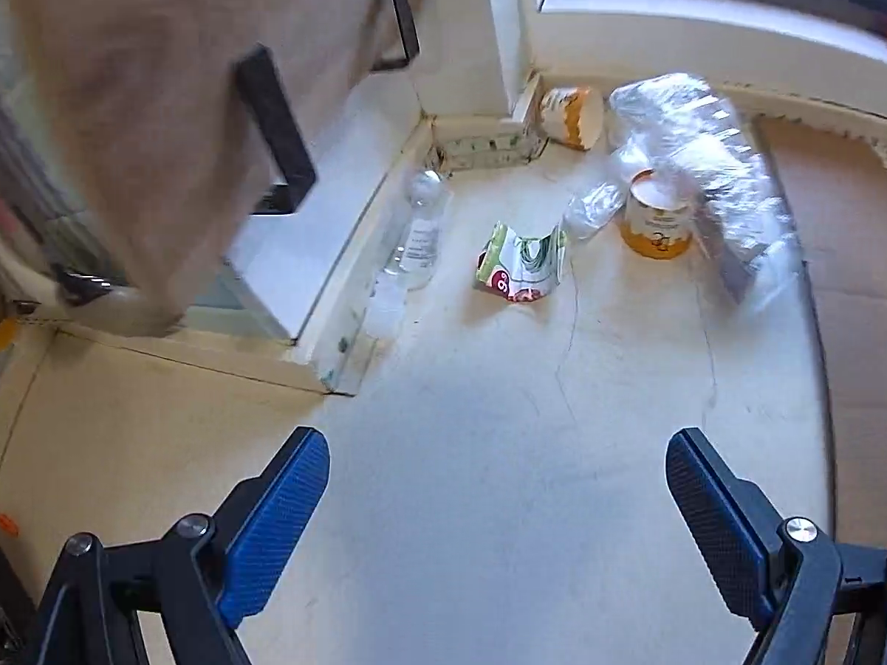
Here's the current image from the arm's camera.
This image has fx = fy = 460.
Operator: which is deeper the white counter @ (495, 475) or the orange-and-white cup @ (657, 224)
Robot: The orange-and-white cup
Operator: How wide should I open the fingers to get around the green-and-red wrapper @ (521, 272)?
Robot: 6.1 cm
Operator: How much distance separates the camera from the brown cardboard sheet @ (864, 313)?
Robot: 25.8 cm
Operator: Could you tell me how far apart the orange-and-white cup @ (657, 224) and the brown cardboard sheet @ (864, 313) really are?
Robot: 18.1 cm
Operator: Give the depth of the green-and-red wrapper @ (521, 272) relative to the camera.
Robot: 33.3 cm
